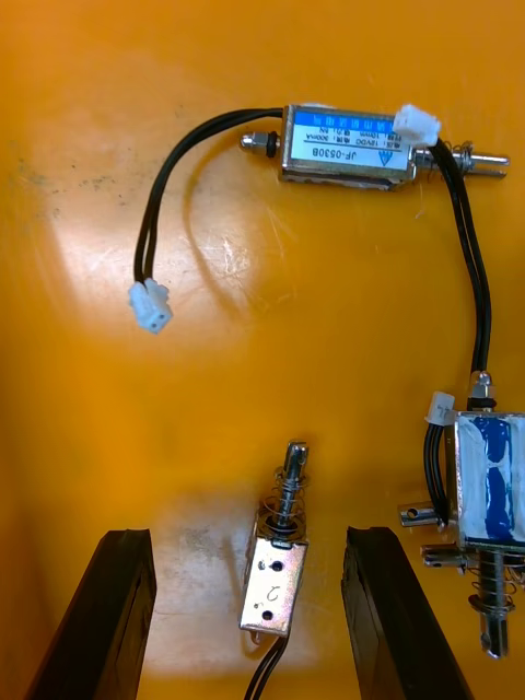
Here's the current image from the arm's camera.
Q: Checking: how far is the surface at (263, 655) from the surface at (211, 637)? Answer in cm.
A: 1.7 centimetres.
Q: Quick one: the surface at (82, 151) nearer the lens than the surface at (205, 632)?
A: Yes.
Q: How far is the surface at (114, 243) located from the surface at (268, 630)? Answer in cm.
A: 11.0 centimetres.
Q: Estimate depth: the surface at (268, 630). Answer in cm.
A: 11.2 centimetres.
Q: How far from the surface at (205, 632) is the surface at (82, 151)? Answer in cm.
A: 14.5 centimetres.
